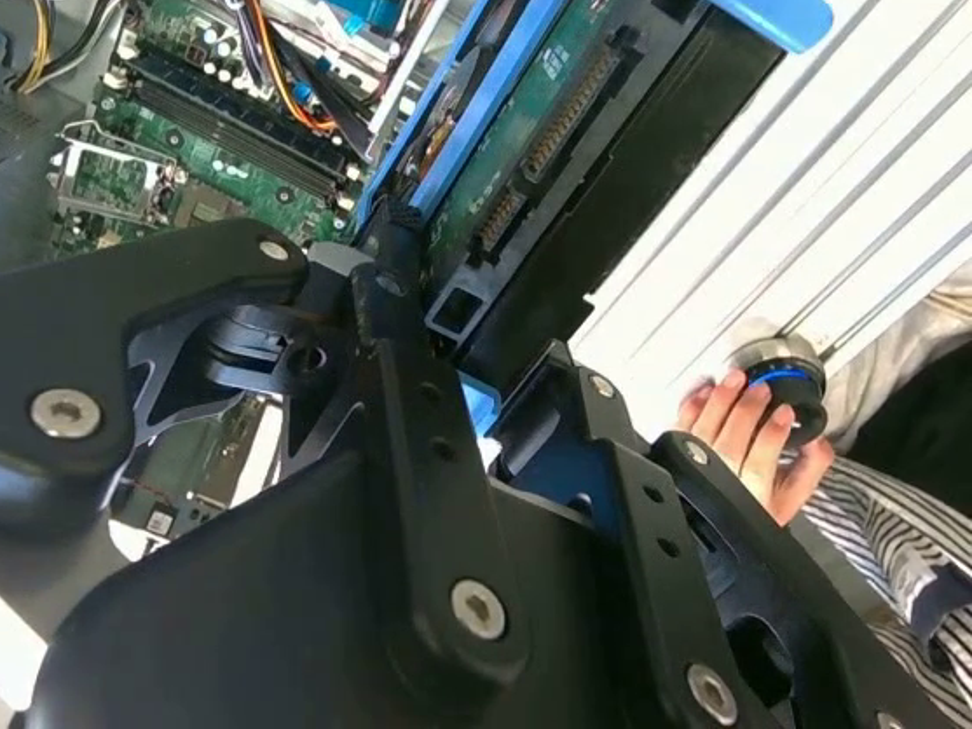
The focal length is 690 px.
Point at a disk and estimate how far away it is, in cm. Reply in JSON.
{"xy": [554, 121], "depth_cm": 11.8}
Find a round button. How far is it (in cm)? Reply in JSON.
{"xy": [780, 386], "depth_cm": 47.1}
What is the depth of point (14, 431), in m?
0.064
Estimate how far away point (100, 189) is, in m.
0.450
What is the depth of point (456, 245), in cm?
13.5
